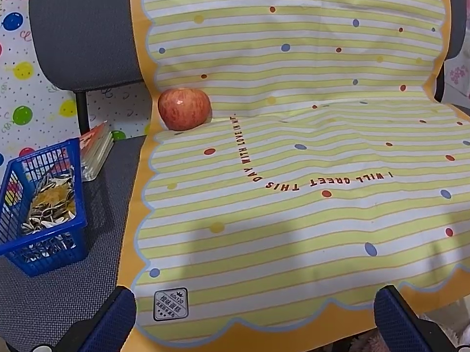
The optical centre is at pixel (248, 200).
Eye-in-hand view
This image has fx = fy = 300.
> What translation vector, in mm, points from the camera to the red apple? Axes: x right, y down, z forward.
(-101, -144, 422)
